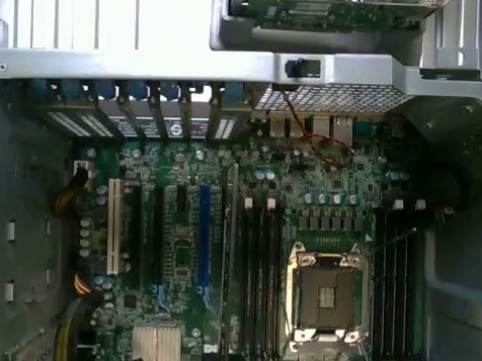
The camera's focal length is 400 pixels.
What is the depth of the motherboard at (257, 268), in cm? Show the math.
Actual size ≈ 30.2 cm
Endpoints: (87, 266), (411, 270)
Apparent size = √((411 - 87)² + (270 - 266)²) = 324 px
Depth = focal length × actual size / apparent size = 400 × 30.2 / 324 = 37.3 cm
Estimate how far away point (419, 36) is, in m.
0.39
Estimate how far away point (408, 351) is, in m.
0.37
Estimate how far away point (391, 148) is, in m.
0.37
